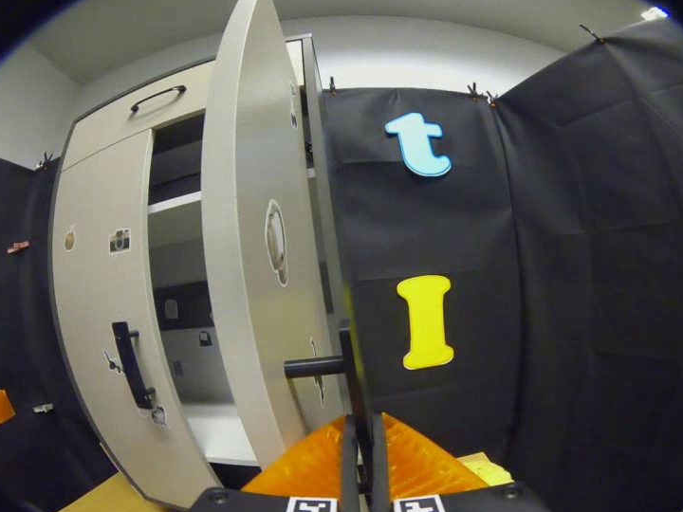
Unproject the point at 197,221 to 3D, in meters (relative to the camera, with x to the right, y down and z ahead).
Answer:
(-0.246, -0.071, 0.481)

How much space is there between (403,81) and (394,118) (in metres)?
0.229

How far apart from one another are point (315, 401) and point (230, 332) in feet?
0.370

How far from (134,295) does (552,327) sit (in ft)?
3.321

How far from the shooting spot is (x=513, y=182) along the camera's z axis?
2.867 feet

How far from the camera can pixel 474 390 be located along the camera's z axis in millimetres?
813

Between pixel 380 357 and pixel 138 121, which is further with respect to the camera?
pixel 380 357

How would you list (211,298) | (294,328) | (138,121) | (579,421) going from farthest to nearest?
1. (579,421)
2. (138,121)
3. (294,328)
4. (211,298)

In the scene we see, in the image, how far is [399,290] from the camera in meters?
0.825

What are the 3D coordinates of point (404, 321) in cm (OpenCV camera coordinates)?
(17.6, 20.8, 81.8)

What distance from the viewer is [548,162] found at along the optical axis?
72.3cm

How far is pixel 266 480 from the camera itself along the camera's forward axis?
0.244ft

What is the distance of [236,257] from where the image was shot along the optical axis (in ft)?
0.347

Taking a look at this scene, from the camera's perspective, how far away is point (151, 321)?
1.121ft

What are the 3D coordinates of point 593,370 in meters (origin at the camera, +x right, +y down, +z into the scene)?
(0.690, 0.341, 0.568)

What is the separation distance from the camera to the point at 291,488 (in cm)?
6.9

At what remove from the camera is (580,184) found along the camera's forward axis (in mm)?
627

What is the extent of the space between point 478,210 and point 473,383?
618 mm

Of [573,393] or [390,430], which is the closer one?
[390,430]

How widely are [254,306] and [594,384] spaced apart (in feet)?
3.054

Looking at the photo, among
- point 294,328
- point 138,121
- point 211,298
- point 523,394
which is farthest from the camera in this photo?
point 523,394

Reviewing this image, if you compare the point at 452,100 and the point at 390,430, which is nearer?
the point at 390,430

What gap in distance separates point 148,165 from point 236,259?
1.301 feet
